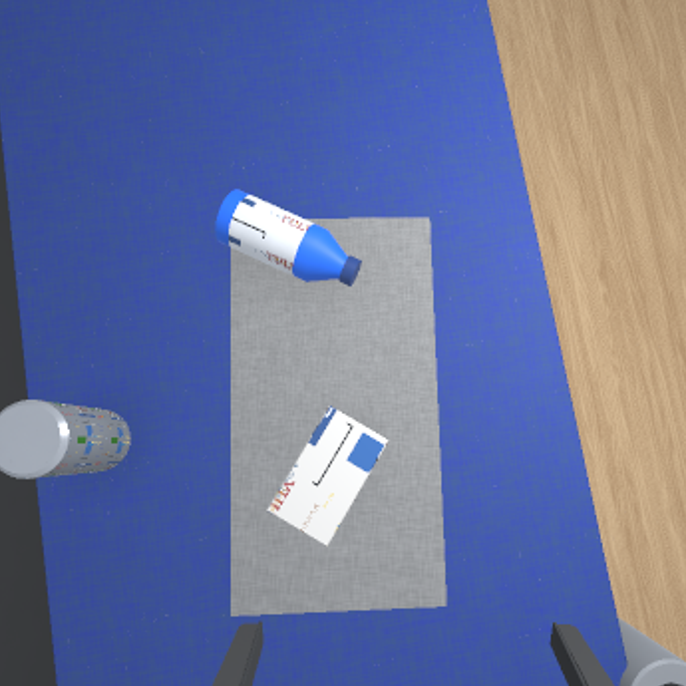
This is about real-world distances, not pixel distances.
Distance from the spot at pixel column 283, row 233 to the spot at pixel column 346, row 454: 27.8 centimeters
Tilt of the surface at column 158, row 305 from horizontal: 0 degrees
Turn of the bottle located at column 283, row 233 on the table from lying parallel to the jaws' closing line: 24 degrees
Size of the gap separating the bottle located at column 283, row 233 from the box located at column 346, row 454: 14.3 centimeters
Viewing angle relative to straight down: 12 degrees
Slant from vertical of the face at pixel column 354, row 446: 90 degrees
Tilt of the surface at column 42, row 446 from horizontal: 0 degrees
